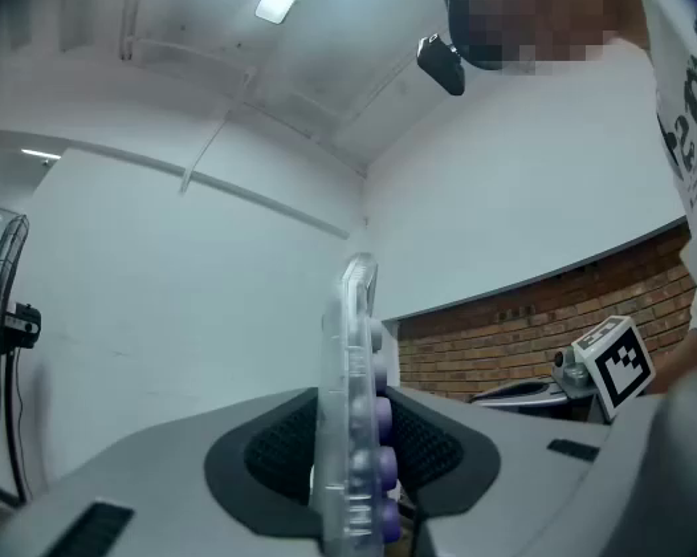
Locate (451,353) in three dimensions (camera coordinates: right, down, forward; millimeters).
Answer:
(674, 485, 1170)

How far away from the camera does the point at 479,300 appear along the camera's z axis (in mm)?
1133

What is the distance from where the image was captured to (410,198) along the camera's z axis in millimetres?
1627

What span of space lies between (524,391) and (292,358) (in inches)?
47.72

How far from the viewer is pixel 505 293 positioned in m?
1.015

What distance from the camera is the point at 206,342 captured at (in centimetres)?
91.9

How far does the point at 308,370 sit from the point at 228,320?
1.921ft

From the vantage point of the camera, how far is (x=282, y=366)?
112.1cm

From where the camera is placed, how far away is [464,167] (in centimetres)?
127.4

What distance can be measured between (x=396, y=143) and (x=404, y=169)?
0.510m

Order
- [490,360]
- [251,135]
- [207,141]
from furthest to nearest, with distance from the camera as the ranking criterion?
1. [251,135]
2. [207,141]
3. [490,360]

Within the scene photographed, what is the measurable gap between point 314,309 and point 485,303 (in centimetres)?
113.7

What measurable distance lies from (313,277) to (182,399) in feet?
3.699

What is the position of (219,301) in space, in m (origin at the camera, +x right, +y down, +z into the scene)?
(-0.746, 0.126, 1.037)

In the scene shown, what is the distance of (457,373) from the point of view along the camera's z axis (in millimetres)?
1094

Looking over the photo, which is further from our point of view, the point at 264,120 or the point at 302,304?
the point at 264,120

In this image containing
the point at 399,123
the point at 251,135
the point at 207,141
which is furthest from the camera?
the point at 399,123

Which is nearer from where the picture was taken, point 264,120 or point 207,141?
point 207,141

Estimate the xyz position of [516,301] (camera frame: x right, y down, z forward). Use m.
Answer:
(0.974, 0.121, 0.956)

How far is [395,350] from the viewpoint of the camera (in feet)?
4.926

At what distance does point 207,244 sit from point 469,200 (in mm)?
1712

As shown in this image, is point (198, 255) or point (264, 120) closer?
point (198, 255)

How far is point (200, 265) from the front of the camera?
40.73 inches
